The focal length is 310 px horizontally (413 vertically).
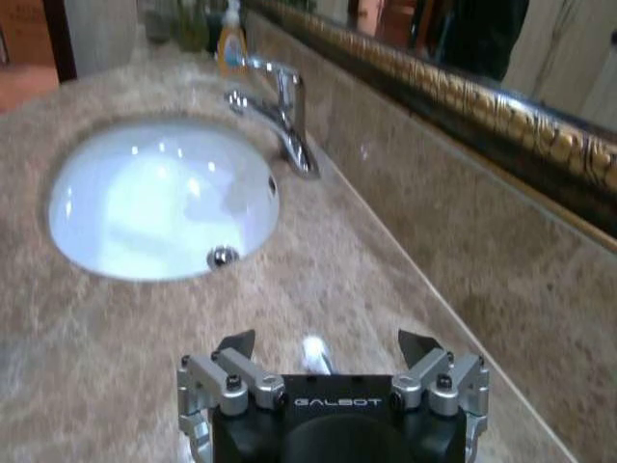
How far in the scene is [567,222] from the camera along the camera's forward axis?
249 mm

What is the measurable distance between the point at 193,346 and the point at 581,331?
1.051ft

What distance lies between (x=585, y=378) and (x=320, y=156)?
46.4cm

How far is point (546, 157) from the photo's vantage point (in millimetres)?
249

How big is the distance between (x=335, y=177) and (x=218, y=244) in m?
0.239

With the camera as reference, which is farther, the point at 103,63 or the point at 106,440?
the point at 103,63

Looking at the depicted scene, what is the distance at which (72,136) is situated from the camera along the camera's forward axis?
535 millimetres

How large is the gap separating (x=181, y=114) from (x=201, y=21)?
1.725 feet

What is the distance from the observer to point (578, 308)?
0.803 ft

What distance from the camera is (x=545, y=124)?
0.247m

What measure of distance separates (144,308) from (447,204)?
0.331 m

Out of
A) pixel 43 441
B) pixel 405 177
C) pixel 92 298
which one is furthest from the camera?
pixel 405 177

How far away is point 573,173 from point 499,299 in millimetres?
109

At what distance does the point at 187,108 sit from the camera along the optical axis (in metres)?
0.710

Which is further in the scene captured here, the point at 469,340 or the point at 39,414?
the point at 469,340

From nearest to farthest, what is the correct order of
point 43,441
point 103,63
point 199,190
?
1. point 43,441
2. point 199,190
3. point 103,63

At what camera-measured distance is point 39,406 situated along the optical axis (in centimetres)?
22.6

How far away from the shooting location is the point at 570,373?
0.253 meters

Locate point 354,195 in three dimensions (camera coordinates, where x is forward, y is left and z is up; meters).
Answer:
(0.521, -0.075, 0.055)

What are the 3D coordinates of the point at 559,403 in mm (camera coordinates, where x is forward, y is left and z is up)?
(261, -211, -103)

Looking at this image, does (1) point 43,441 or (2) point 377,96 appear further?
(2) point 377,96

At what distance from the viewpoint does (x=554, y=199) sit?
25.6 cm

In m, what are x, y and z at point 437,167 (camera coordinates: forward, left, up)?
(0.366, -0.150, 0.063)
